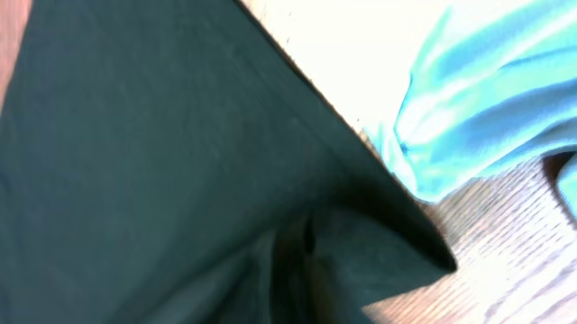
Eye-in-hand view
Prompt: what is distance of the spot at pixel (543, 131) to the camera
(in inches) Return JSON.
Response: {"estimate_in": 4.8}

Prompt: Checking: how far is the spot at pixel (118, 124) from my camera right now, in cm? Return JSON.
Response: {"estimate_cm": 24.0}

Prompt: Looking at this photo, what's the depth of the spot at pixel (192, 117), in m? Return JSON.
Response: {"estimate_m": 0.209}

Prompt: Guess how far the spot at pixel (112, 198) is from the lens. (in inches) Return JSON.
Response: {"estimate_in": 10.7}

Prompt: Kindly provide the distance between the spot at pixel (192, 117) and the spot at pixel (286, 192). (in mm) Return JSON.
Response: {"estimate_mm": 86}

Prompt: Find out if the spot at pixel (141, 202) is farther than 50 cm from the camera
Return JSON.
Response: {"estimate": false}

